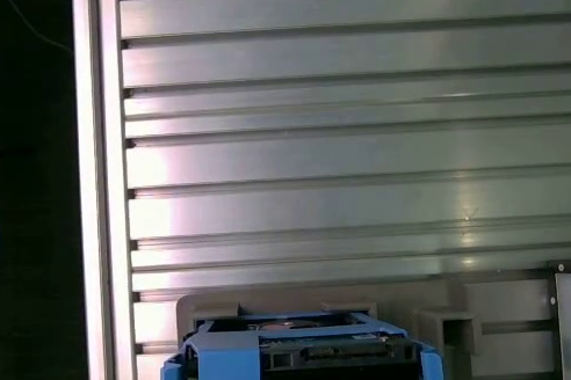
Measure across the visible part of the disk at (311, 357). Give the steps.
True size ≈ 11.4 cm
Edges: (164, 363), (440, 353)
Size in the image = sqrt((440 - 164)^2 + (363 - 353)^2) = 276 px
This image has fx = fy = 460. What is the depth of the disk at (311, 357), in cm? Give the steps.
Depth = focal length * true size / size in the image = 460 * 11.4 / 276 = 19.0 cm
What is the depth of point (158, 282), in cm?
35.2
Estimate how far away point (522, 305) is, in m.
0.348
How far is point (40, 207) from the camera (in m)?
1.155
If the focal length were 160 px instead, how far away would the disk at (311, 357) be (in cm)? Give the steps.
Depth = focal length * true size / size in the image = 160 * 11.4 / 276 = 6.6 cm
